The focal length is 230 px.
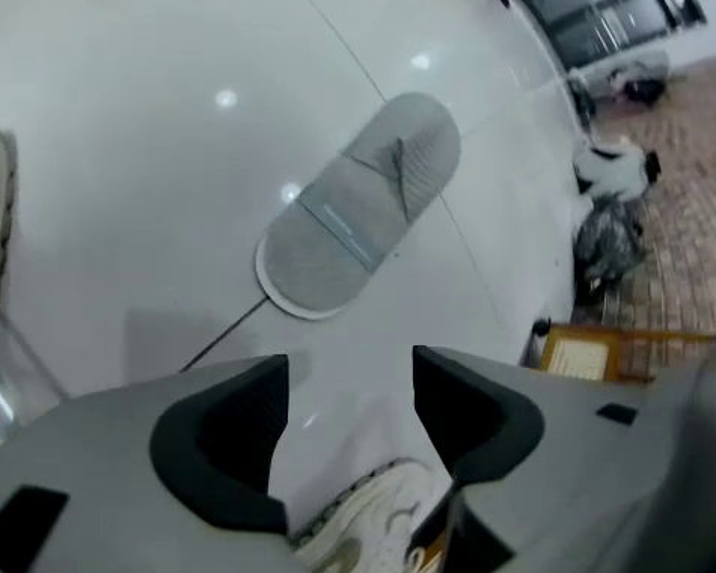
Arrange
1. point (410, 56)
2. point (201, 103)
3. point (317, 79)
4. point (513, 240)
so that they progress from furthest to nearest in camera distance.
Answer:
point (513, 240)
point (410, 56)
point (317, 79)
point (201, 103)

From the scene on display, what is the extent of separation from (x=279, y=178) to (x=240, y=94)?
10.0cm

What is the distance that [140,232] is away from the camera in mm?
140

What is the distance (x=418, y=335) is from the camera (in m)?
0.287

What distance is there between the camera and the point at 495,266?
1.183 ft

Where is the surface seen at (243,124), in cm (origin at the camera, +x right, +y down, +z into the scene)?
(-10.9, -14.8, 16.4)

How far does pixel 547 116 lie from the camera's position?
48.4 centimetres

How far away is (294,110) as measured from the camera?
0.182 meters

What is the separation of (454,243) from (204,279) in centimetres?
30.4

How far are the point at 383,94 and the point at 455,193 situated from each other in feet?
0.566

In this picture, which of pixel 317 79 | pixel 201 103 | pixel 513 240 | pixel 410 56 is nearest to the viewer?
pixel 201 103

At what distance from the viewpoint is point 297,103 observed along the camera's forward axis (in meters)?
0.182

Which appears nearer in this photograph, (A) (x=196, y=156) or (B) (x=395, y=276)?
(A) (x=196, y=156)

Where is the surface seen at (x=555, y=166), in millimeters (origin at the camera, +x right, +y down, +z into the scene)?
(599, -328, 493)

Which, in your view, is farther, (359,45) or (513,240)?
(513,240)

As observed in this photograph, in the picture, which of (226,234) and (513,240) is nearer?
(226,234)

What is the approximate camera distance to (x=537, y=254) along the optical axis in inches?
17.45

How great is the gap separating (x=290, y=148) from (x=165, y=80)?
0.149 metres

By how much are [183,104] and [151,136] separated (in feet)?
0.139

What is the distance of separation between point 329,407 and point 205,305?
6.46 inches

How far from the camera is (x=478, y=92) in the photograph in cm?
32.0

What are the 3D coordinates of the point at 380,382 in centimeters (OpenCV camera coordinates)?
(2.7, 11.4, 26.7)

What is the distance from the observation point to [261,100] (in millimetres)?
166
